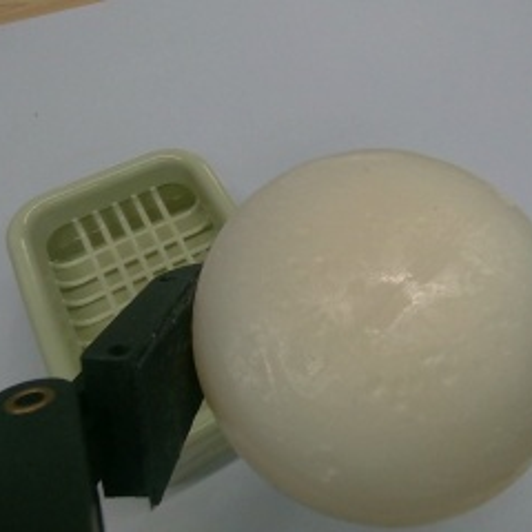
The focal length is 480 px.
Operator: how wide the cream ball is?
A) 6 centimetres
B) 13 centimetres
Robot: A
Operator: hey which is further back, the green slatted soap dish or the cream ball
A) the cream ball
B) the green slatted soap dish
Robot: B
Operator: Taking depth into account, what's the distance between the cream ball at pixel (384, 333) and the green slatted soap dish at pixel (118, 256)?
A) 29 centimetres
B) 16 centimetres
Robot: B
